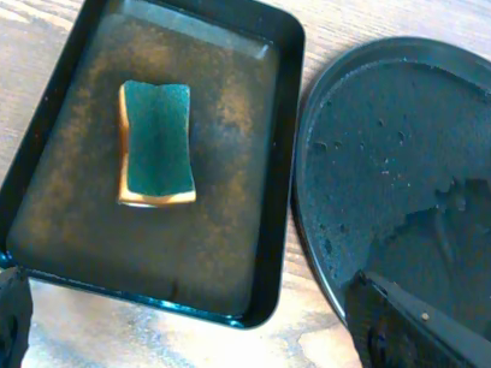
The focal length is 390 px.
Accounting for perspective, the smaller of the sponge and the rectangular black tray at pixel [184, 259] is the sponge.
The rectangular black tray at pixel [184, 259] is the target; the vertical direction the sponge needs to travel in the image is down.
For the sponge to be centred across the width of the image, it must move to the right.
